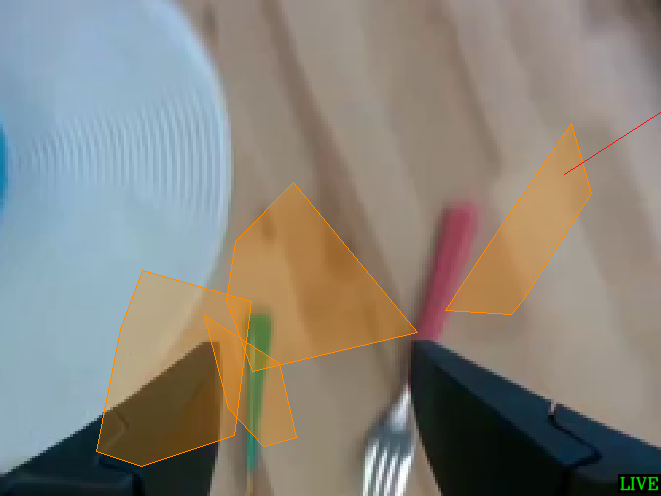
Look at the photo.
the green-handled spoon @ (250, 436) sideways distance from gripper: 2.9cm left.
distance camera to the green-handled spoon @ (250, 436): 30.4cm.
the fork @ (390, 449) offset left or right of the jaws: 5.3cm right.
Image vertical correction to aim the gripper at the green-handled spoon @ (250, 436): Down.
